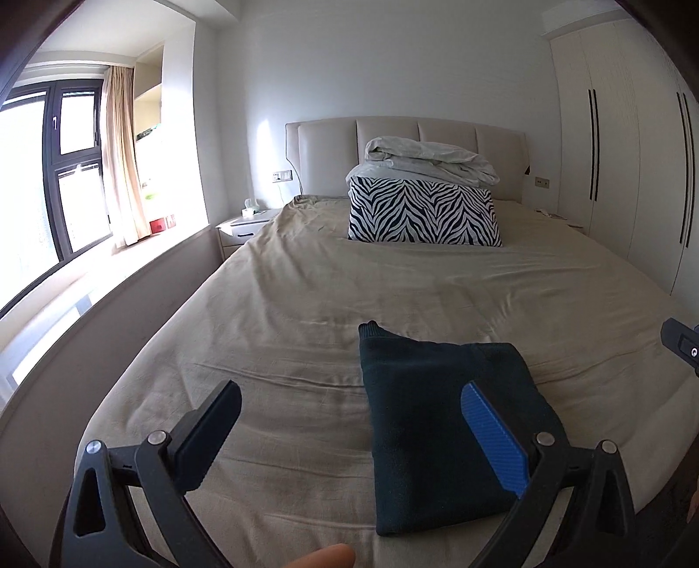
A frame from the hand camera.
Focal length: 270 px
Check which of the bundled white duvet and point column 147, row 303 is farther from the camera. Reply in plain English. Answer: I'd go with point column 147, row 303.
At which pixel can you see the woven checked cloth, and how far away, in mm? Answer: I don't see the woven checked cloth anywhere in the frame.
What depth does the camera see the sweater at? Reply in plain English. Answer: Its depth is about 269 mm.
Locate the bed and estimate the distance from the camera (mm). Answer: column 306, row 314, 528 mm
